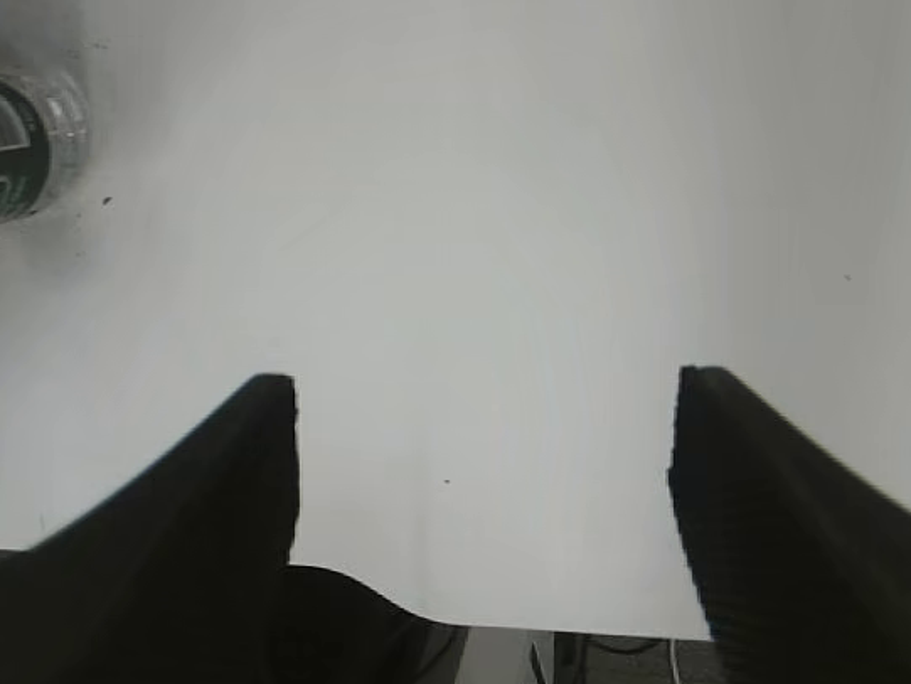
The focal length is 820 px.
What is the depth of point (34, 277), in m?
0.35
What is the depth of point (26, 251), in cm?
34.8
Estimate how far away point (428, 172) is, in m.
0.32
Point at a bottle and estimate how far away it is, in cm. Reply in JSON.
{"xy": [17, 122], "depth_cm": 29.6}
